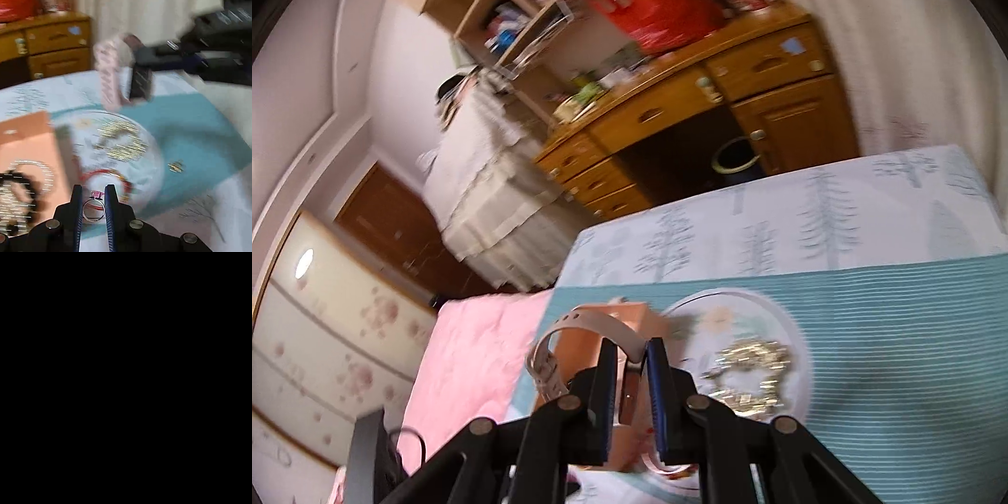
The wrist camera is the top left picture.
**Question:** Figure out whether the pink stone at (94, 206) or the teal cloth at (201, 135) is nearer the camera.
**Answer:** the pink stone

**Question:** Figure out whether the peach tray at (11, 149) or the watch at (107, 72) is nearer the camera.
**Answer:** the watch

**Question:** Figure out whether the small gold earring at (176, 166) or the wooden desk at (5, 58) is nearer the camera.
**Answer:** the small gold earring

**Question:** Figure out whether the spot at pixel (132, 201) or the spot at pixel (109, 132) is nearer the camera.
**Answer:** the spot at pixel (132, 201)

**Question:** Figure out whether the spot at pixel (33, 243) or the spot at pixel (218, 190) is nearer the camera.
**Answer:** the spot at pixel (33, 243)

**Question:** Figure out whether the spot at pixel (37, 179) or the spot at pixel (234, 188) is nearer the camera.
**Answer:** the spot at pixel (37, 179)

